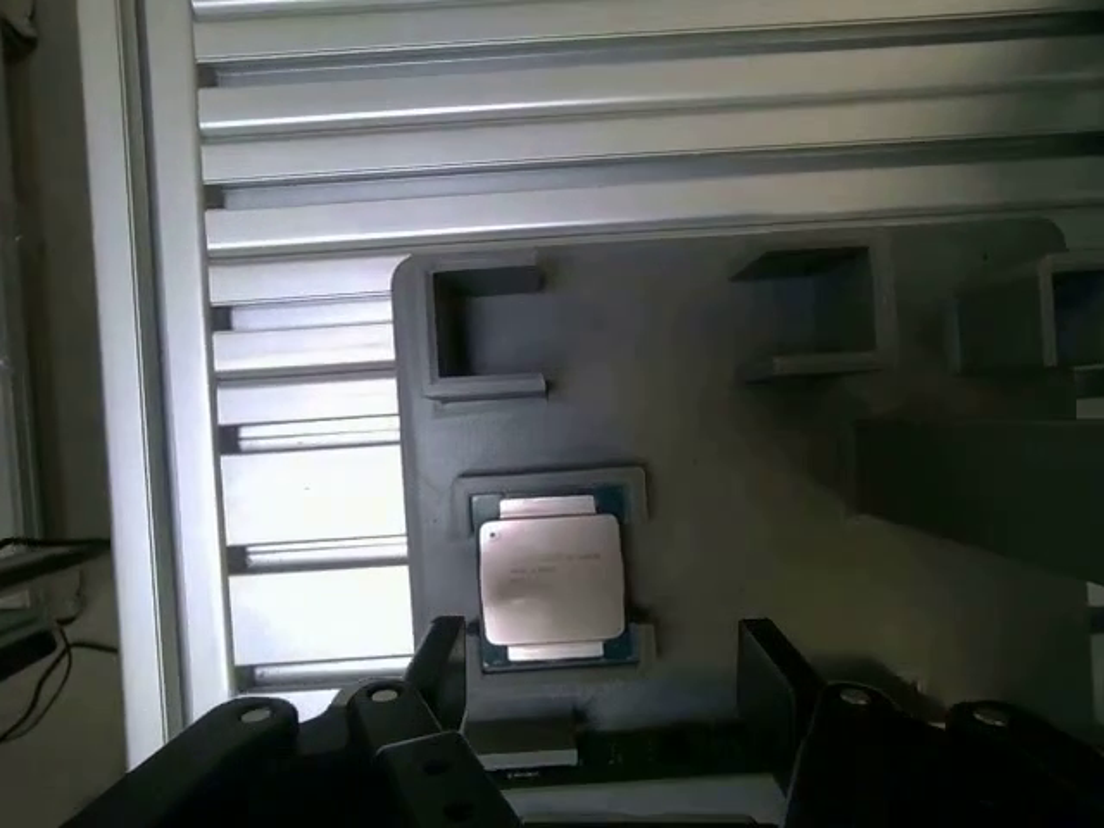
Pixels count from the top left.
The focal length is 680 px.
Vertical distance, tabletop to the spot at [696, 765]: 2 centimetres.
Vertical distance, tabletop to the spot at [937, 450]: 5 centimetres.
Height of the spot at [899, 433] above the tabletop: 3 centimetres.
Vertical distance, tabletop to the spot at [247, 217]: 0 centimetres.
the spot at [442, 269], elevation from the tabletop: 4 centimetres.
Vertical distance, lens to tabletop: 22 centimetres.
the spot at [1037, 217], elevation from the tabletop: 0 centimetres.
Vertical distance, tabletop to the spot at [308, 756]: 13 centimetres.
